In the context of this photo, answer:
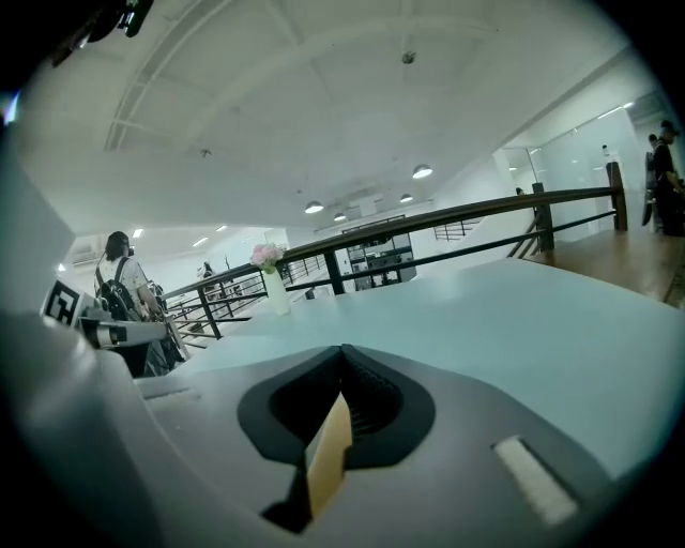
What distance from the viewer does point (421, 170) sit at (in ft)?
10.985

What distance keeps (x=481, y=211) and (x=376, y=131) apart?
12.308 feet

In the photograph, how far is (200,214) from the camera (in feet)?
8.388

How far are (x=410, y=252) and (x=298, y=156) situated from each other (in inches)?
254.46

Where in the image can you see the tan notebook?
(331, 450)

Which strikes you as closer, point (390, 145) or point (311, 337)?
point (311, 337)

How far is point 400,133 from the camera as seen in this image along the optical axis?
3156mm

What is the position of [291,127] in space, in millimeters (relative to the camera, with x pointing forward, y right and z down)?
(2480, -942, -2721)

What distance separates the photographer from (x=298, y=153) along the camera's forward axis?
332.6 cm

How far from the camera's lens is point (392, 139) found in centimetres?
340.3

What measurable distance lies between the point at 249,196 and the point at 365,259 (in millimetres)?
6144

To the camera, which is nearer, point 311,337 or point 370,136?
point 311,337

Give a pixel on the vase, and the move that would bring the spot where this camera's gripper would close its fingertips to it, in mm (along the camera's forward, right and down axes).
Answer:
(278,289), offset (539, -248, 29)

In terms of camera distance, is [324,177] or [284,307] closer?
[284,307]

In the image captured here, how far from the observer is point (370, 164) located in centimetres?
442.2

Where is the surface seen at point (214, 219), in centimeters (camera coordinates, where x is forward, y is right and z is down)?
(287.7, -267.0, -105.3)

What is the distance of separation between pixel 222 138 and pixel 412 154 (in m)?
4.901

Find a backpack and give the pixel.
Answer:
(115, 293)

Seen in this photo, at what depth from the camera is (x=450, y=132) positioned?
2821mm

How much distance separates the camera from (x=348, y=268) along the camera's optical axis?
8541 mm
